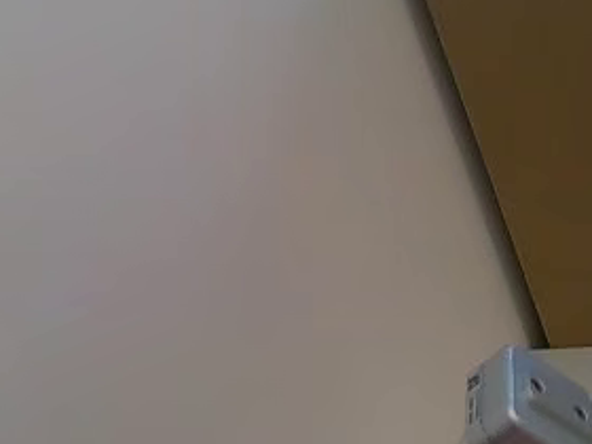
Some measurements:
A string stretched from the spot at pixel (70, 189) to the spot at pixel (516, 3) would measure 52 centimetres.
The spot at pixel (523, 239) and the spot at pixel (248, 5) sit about 42 centimetres from each other.
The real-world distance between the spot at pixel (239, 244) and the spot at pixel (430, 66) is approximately 37 centimetres.
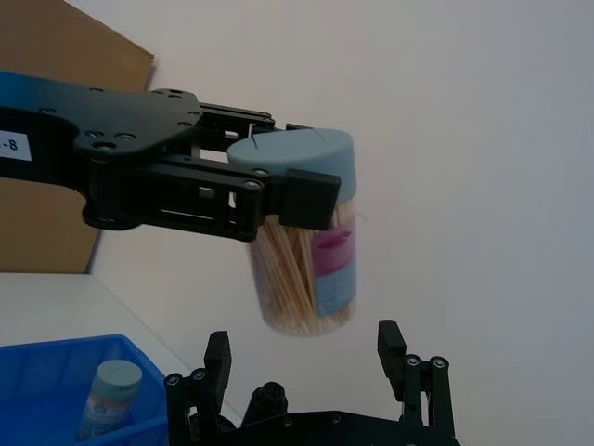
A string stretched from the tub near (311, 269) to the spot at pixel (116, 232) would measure 75 centimetres.
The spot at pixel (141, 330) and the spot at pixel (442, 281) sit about 54 centimetres from each other.
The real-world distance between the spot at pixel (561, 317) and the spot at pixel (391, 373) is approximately 32 centimetres.
